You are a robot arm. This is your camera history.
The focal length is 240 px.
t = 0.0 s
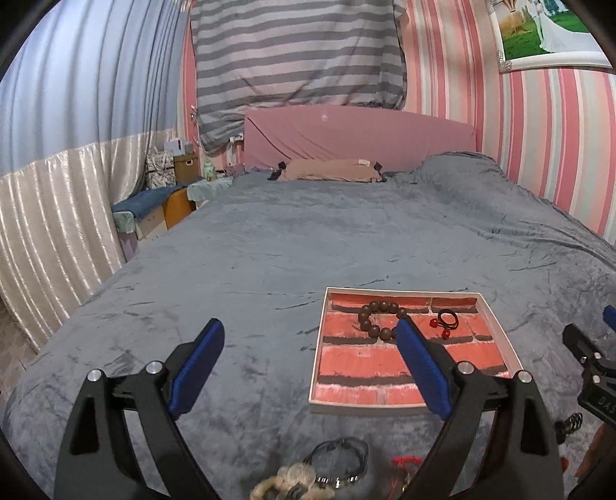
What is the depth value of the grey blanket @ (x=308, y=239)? 70.7 centimetres
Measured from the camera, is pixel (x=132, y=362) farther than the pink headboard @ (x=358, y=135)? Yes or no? no
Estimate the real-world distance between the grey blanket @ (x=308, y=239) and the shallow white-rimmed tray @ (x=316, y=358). 44.4 centimetres
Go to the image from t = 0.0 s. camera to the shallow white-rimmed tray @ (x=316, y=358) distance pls 30.4 centimetres
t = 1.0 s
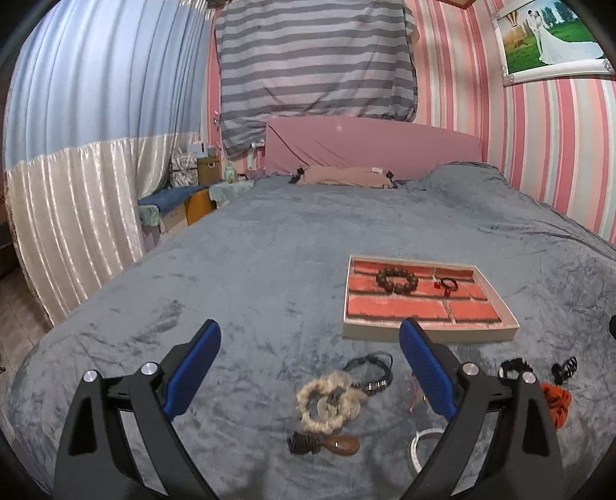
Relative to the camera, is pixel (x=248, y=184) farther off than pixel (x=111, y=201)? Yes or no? yes
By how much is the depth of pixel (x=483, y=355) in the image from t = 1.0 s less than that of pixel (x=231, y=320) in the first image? 12.1 centimetres
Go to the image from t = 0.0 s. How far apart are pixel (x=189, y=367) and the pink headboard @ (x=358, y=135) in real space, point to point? 191.8 centimetres
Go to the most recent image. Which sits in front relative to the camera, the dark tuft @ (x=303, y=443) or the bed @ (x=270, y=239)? the dark tuft
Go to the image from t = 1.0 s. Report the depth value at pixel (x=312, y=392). 24.1 centimetres
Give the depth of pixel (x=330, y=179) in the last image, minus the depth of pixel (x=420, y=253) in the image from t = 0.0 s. 105.5 centimetres
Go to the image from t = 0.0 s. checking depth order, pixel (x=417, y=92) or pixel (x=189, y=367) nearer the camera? pixel (x=189, y=367)
